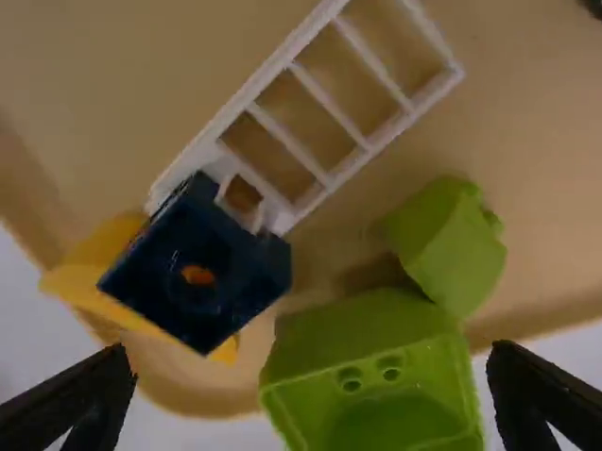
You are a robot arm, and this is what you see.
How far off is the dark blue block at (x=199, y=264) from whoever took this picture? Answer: 91 mm.
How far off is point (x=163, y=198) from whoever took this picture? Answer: 122 mm.
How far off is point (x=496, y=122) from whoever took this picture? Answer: 124 mm.
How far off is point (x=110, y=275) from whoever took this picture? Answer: 88 mm.
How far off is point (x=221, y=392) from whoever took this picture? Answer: 177 mm.
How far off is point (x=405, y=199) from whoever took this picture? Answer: 135 mm.
